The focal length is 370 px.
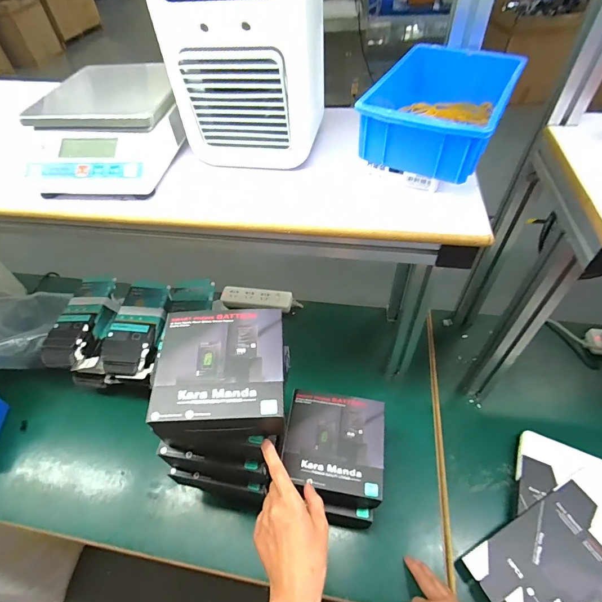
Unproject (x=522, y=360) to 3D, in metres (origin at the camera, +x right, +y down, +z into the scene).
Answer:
(0.522, 0.139, 0.883)

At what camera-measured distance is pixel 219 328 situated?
0.496 m

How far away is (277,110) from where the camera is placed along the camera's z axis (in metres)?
0.407

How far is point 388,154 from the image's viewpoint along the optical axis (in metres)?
0.413

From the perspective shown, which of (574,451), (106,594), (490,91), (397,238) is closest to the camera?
(397,238)

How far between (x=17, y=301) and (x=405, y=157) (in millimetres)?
902

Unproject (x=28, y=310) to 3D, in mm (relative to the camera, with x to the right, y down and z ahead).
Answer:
(-654, 23, 860)

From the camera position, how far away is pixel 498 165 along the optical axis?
1383 millimetres

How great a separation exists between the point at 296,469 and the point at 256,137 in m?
0.489

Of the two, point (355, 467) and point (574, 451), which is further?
point (574, 451)

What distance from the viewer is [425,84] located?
0.481 metres

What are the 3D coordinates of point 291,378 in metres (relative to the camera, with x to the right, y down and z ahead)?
(-0.024, 0.187, 0.889)

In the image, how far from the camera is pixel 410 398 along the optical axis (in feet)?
2.614

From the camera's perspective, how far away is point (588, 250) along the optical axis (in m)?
0.421

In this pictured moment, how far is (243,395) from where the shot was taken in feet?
1.453

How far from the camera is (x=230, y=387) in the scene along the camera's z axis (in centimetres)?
44.8

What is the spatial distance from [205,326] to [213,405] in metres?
0.113

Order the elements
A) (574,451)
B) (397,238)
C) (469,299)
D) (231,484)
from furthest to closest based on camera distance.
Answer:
(469,299), (574,451), (231,484), (397,238)

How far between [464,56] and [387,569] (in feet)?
2.603

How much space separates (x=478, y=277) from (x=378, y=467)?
1.485 ft

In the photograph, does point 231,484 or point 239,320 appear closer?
point 239,320

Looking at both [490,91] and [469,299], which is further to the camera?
[469,299]

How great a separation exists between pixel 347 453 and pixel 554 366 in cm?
57.8
